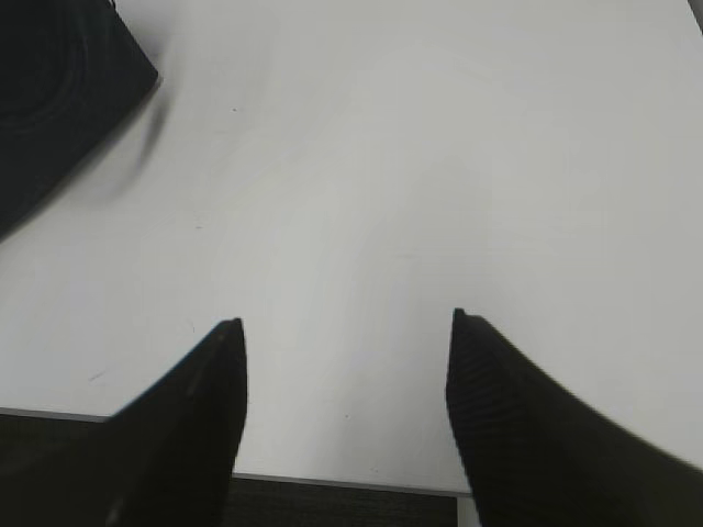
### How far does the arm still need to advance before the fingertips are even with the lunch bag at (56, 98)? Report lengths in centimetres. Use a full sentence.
The lunch bag at (56, 98) lies ahead of the gripper tips, along the gripper axis, by 28.6 cm.

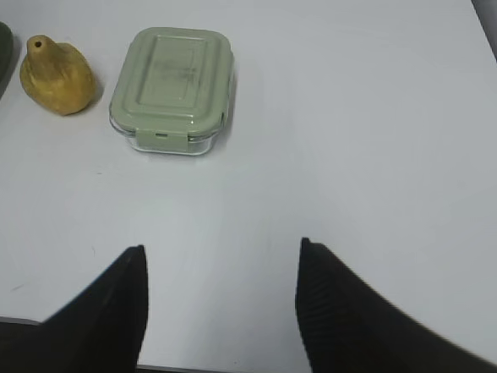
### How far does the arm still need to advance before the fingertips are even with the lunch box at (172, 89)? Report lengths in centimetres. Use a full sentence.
The lunch box at (172, 89) lies ahead of the gripper tips, along the gripper axis, by 28.4 cm.

